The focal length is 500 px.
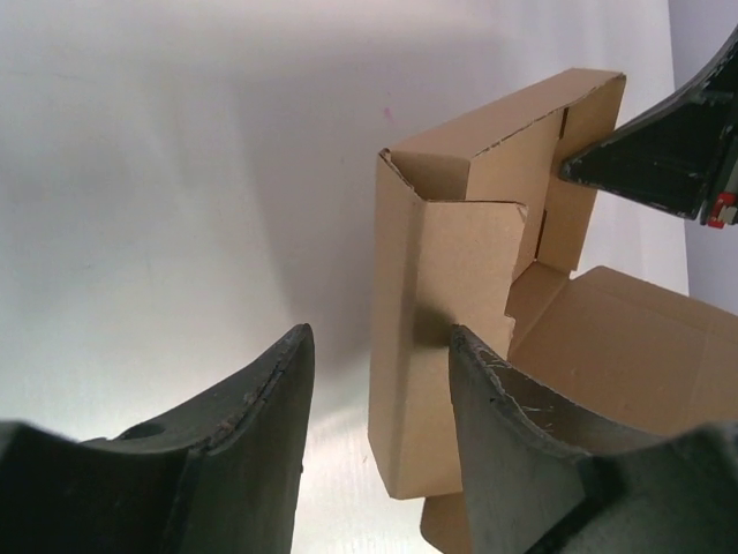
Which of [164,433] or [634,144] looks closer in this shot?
[164,433]

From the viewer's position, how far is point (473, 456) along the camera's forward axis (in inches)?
4.17

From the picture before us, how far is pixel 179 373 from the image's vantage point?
18.4 cm

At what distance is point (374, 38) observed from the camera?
0.259 meters

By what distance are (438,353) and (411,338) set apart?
0.51 inches

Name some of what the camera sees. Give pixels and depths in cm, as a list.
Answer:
- upright end wall (447, 266): 14.4 cm

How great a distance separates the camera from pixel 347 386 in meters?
0.239

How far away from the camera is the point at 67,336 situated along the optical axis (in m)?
0.160

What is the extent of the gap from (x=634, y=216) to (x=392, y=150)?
47.1cm

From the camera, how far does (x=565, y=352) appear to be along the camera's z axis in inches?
10.81

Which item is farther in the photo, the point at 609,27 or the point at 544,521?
the point at 609,27

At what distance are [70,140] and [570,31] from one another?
0.415m

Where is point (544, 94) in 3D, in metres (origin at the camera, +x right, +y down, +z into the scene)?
(0.082, -0.085, 0.228)

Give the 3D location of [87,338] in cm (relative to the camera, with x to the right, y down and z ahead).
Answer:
(-9.2, 2.0, 16.4)

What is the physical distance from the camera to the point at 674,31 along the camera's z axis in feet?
2.234

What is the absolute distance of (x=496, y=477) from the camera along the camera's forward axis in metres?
0.083

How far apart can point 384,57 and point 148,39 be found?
0.413 ft

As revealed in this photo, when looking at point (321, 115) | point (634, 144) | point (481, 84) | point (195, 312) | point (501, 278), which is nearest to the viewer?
point (501, 278)
